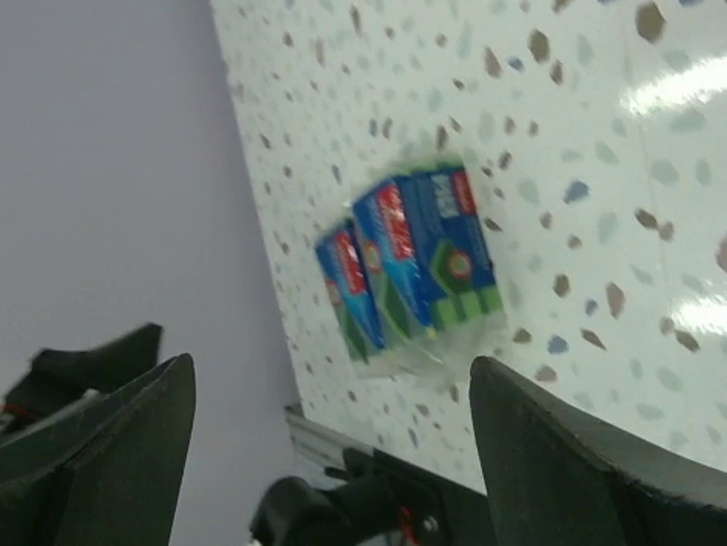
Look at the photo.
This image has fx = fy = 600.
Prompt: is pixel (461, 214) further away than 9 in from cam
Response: Yes.

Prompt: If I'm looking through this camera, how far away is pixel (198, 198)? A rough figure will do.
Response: Looks like 33 in.

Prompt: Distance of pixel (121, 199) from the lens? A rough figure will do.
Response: 32 in.

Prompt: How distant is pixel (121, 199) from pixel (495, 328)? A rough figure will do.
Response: 22 in

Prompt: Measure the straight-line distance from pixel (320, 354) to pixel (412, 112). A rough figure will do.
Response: Best guess: 14 in.

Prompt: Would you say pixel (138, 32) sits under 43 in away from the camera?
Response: Yes.

